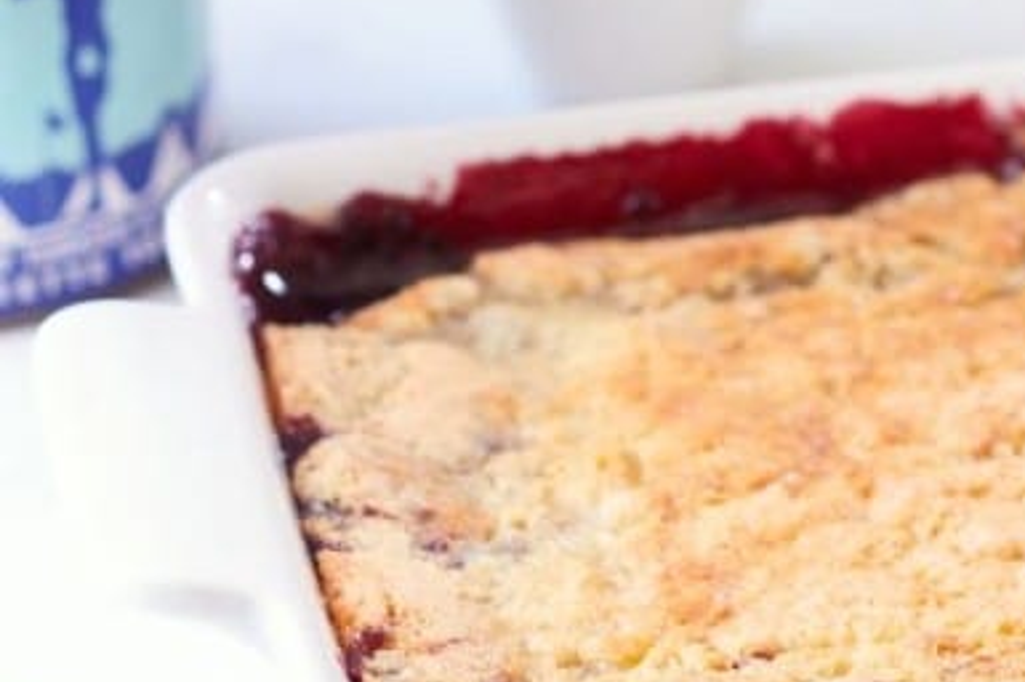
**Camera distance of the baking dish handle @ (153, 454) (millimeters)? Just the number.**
796

